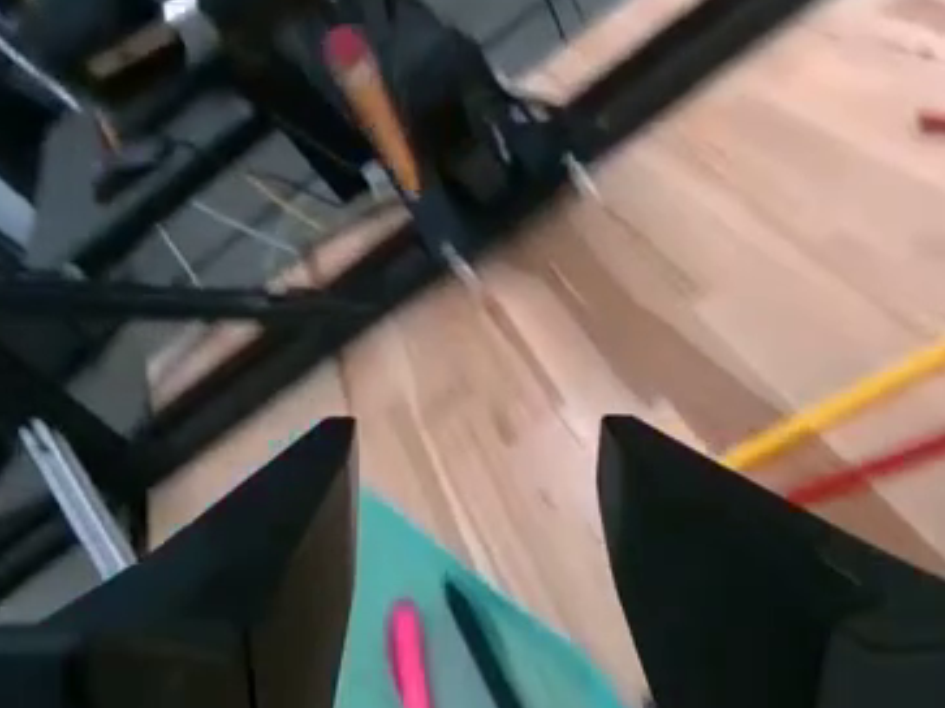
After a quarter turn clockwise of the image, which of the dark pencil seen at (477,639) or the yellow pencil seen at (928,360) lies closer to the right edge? the yellow pencil
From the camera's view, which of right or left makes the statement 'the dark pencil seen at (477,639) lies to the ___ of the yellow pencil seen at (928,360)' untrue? right
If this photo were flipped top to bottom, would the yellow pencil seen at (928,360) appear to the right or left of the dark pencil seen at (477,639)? right
